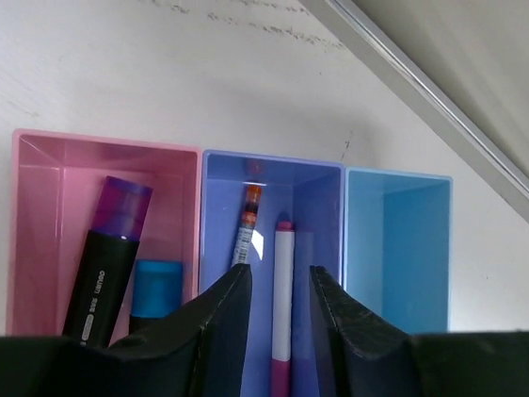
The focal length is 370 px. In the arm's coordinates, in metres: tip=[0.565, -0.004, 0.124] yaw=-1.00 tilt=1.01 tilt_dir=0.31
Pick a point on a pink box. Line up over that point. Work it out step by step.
Pink box: pixel (46, 198)
Where the gripper would land: (228, 266)
Error right in the picture ≈ -0.098 m
Error up in the picture ≈ 0.036 m
Picture right, in the arm's axes = (cos(yaw), sin(yaw)) = (cos(-1.00), sin(-1.00)) = (0.540, -0.841)
Picture up, in the arm's axes = (-sin(yaw), cos(yaw)) = (0.841, 0.540)
Move = error right × picture right + error up × picture up = -0.098 × (0.540, -0.841) + 0.036 × (0.841, 0.540) = (-0.023, 0.102) m
Target = tip + move = (0.565, -0.004) + (-0.023, 0.102) = (0.542, 0.098) m
Length of the move = √((-0.023)² + 0.102²) = 0.105 m
Lined up before moving (within 0.02 m)? 0.105 ≥ 0.02, so no
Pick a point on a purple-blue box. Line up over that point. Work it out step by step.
Purple-blue box: pixel (321, 227)
Where the gripper would land: (228, 266)
Error right in the picture ≈ 0.045 m
Error up in the picture ≈ 0.024 m
Picture right, in the arm's axes = (cos(yaw), sin(yaw)) = (cos(-1.00), sin(-1.00)) = (0.540, -0.841)
Picture up, in the arm's axes = (-sin(yaw), cos(yaw)) = (0.841, 0.540)
Move = error right × picture right + error up × picture up = 0.045 × (0.540, -0.841) + 0.024 × (0.841, 0.540) = (0.044, -0.025) m
Target = tip + move = (0.565, -0.004) + (0.044, -0.025) = (0.609, -0.029) m
Length of the move = √(0.044² + (-0.025)²) = 0.051 m
Lined up before moving (within 0.02 m)? 0.051 ≥ 0.02, so no
